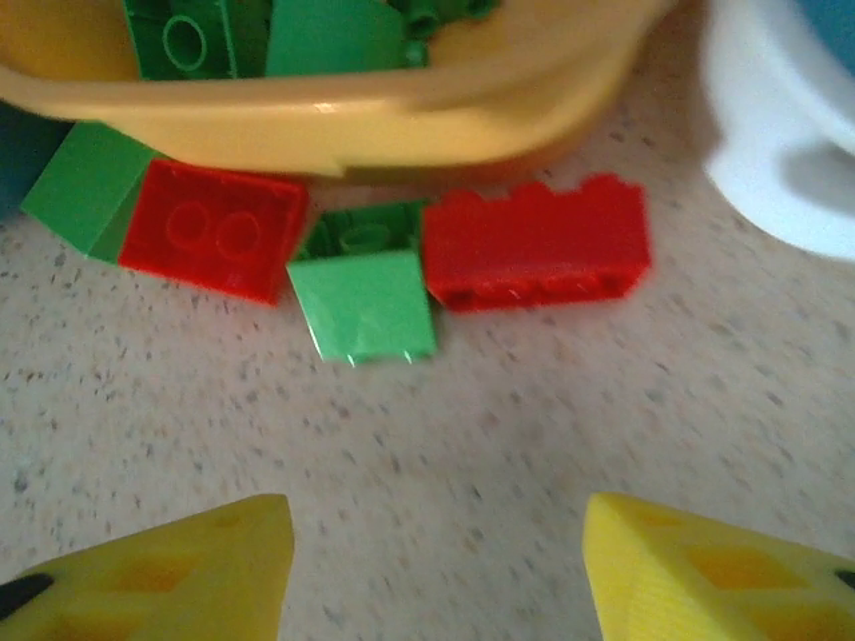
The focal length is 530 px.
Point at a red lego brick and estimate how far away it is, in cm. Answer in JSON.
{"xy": [536, 247], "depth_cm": 11.2}
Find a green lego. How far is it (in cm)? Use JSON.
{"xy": [354, 273], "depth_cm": 12.2}
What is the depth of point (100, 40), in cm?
14.5
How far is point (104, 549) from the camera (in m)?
0.069
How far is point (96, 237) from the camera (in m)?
0.153
